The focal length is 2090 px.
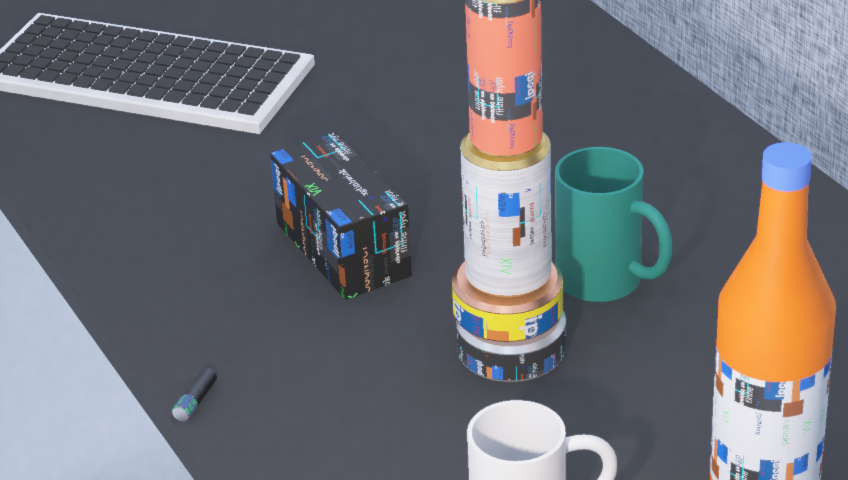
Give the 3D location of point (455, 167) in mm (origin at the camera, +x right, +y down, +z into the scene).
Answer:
(28, -64, 1856)

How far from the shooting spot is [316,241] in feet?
5.635

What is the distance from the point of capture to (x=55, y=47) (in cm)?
202.9

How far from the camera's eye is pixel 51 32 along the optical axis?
2.053 m

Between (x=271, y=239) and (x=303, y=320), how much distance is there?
0.120m

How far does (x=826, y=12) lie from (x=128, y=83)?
0.685 meters

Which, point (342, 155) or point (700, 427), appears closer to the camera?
point (700, 427)

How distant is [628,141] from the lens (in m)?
1.879

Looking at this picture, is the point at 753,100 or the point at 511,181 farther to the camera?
the point at 753,100

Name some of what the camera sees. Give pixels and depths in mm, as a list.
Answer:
- bottle (774, 339): 1338 mm
- can (507, 219): 1532 mm

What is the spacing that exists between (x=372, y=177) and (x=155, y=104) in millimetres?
314

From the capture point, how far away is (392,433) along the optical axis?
156.2cm

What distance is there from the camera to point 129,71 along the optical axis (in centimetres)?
198.8

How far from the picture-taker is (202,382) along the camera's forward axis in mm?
1600

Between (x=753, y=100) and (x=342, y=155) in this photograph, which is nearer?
(x=342, y=155)

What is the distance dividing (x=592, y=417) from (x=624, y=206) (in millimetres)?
177

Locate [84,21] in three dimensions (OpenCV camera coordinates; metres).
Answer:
(-0.337, -0.217, 2.068)

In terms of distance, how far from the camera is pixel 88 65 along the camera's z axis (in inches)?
78.79
